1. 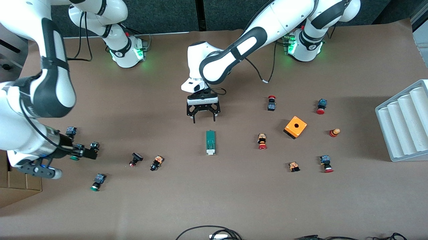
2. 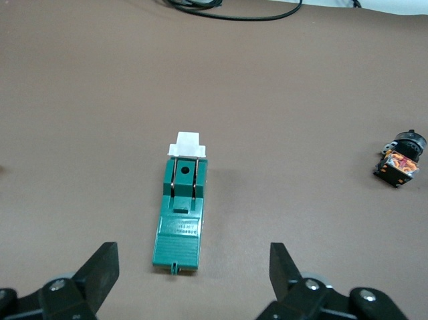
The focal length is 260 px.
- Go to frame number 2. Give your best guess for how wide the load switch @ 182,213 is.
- Best guess: 1.7 inches.
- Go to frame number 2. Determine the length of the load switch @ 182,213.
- Around 5.5 inches long.
